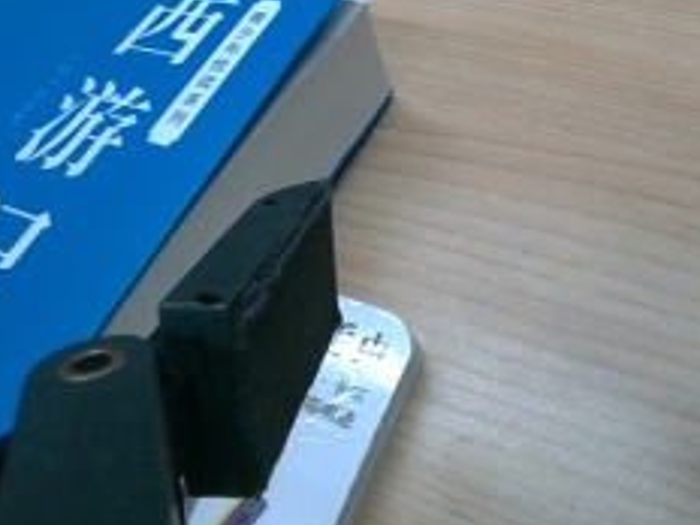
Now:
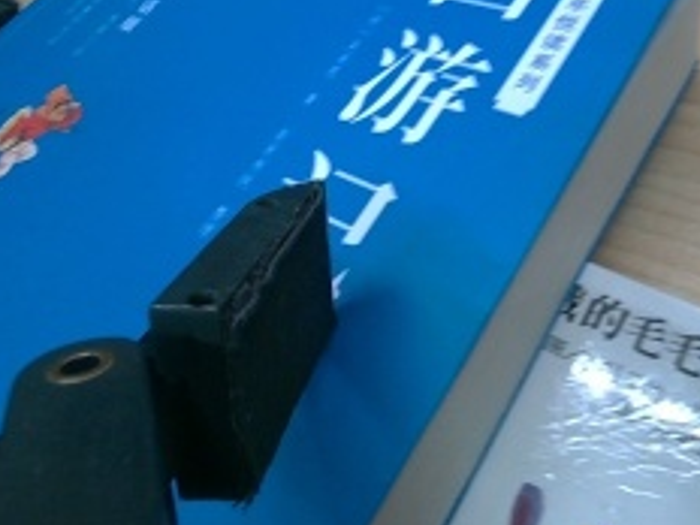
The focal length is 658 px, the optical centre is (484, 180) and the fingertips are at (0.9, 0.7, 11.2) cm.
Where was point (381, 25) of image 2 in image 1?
[68, 74]
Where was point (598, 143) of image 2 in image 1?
[236, 165]
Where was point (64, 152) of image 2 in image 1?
out of view
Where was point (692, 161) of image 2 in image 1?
[379, 177]
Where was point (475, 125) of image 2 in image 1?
[128, 157]
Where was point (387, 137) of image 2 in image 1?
[54, 172]
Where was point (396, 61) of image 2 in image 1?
[74, 105]
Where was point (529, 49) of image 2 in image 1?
[185, 89]
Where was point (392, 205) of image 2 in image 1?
[45, 231]
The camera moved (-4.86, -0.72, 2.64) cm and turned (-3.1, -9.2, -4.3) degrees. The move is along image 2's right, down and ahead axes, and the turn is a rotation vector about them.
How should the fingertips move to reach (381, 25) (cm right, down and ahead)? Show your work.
Same point in image 1: (68, 74)
Lens distortion: small
Corrected for the turn = (68, 74) rotated by (3.1, 9.2, 4.3) degrees = (209, 22)
Parallax in x = 209 - 381 = -172 px
Pixels from centre = 209 - 484 = -275 px
Depth = (focal length * move right - pixels from centre * move ahead) / parallax = (658 * (-4.86) - (-275) * 2.64) / (-172) = (-3197.88 - (-726)) / (-172) = -2471.88 / (-172) = 14.4 cm
Right of the camera = (x - centre x) * depth / focal length = (381 - 484) * 14.4 / 658 = -2.3 cm
Down from the camera = (y - centre y) * depth / focal length = (25 - 180) * 14.4 / 658 = -3.4 cm
From the fingertips = (right, down, depth) - fingertips = (-2.3, -3.4, 14.4) - (0.9, 0.7, 11.2) = (-3.2, -4.1, 3.2) cm
Is that point where the fingertips would close? no
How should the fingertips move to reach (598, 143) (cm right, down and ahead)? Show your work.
Same point in image 1: (236, 165)
Lens distortion: small
Corrected for the turn = (236, 165) rotated by (3.1, 9.2, 4.3) degrees = (353, 117)
Parallax in x = 353 - 598 = -245 px
Pixels from centre = 353 - 484 = -131 px
Depth = (focal length * move right - pixels from centre * move ahead) / parallax = (658 * (-4.86) - (-131) * 2.64) / (-245) = (-3197.88 - (-345.84)) / (-245) = -2852.04 / (-245) = 11.6 cm
Right of the camera = (x - centre x) * depth / focal length = (598 - 484) * 11.6 / 658 = 2.0 cm
Down from the camera = (y - centre y) * depth / focal length = (143 - 180) * 11.6 / 658 = -0.7 cm
From the fingertips = (right, down, depth) - fingertips = (2.0, -0.7, 11.6) - (0.9, 0.7, 11.2) = (1.1, -1.4, 0.4) cm
Is that point where the fingertips would close? maybe
